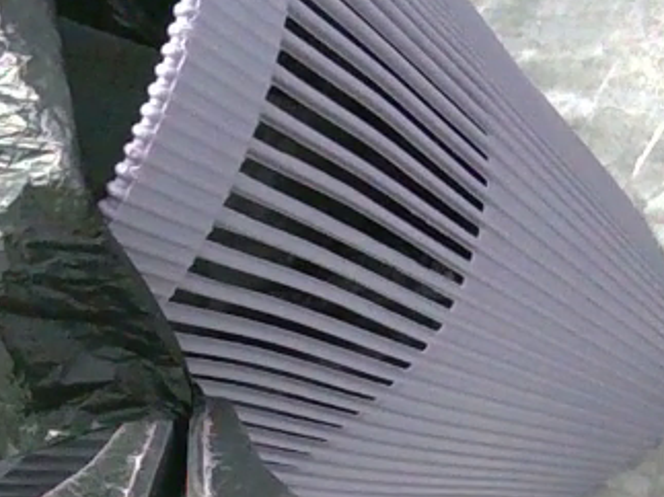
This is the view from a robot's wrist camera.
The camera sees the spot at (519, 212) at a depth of 8.8 in.
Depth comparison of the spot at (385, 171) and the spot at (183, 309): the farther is the spot at (385, 171).
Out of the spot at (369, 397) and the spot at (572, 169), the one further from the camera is the spot at (572, 169).
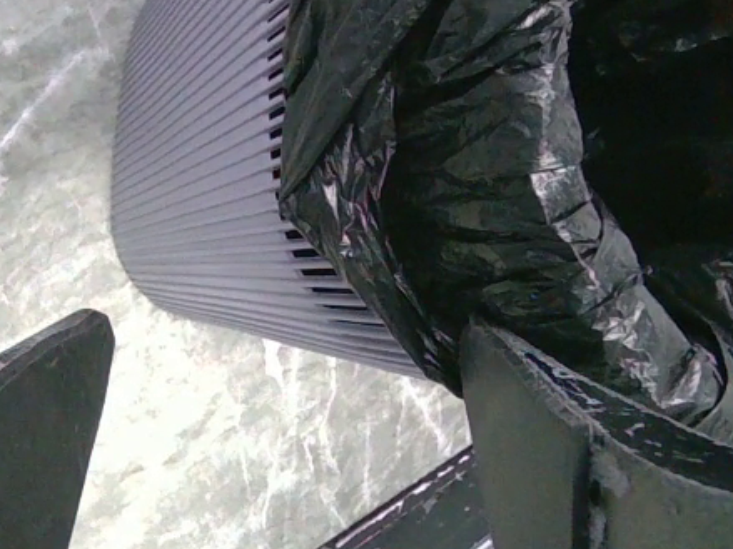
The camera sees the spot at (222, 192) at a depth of 7.9 in.
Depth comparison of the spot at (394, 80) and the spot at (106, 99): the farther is the spot at (106, 99).
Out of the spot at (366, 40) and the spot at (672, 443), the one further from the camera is the spot at (366, 40).
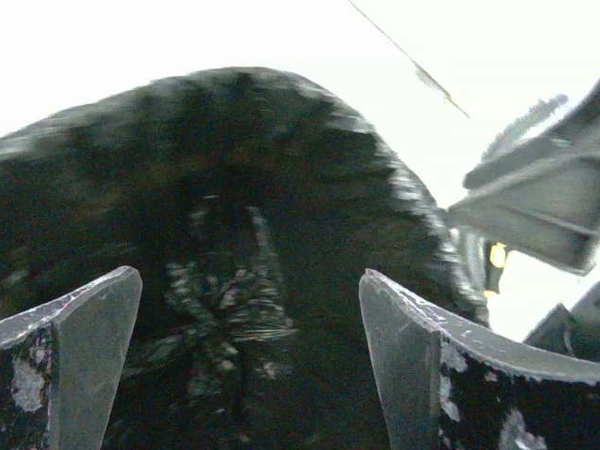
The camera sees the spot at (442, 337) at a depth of 3.4 in.
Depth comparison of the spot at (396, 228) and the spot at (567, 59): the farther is the spot at (567, 59).
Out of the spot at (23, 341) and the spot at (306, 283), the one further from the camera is the spot at (306, 283).
